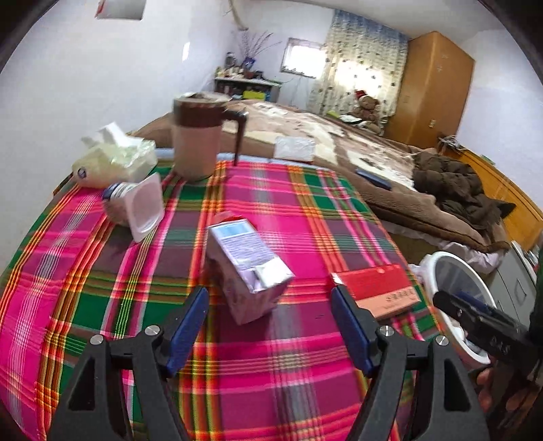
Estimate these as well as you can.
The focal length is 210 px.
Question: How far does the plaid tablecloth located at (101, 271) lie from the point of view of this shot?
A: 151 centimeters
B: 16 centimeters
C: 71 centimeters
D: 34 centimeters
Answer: B

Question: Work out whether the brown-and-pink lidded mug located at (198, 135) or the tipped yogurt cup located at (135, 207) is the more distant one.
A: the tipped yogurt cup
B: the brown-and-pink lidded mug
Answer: B

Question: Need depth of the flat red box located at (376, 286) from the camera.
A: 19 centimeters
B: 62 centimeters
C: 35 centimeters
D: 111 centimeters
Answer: A

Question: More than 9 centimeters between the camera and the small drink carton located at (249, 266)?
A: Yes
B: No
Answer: A

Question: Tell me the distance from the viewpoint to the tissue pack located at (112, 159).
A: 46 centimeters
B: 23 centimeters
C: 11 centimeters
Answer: B

